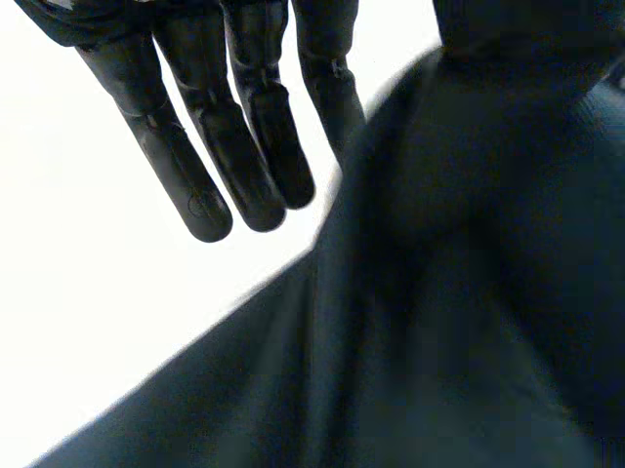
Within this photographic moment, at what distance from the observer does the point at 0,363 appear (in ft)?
1.692

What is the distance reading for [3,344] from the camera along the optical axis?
51.7 cm

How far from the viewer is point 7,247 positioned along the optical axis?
52.4cm

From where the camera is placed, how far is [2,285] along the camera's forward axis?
522 millimetres

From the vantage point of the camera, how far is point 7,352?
520 millimetres
